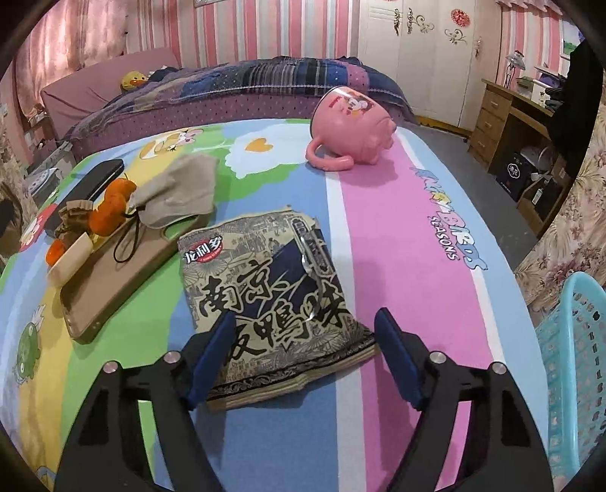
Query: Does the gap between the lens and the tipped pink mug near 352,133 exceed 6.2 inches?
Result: yep
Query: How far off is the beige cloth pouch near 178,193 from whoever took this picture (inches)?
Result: about 6.5 inches
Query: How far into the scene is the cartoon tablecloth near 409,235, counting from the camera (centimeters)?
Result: about 16.4 centimeters
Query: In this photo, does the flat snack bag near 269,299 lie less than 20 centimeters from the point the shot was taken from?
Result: yep
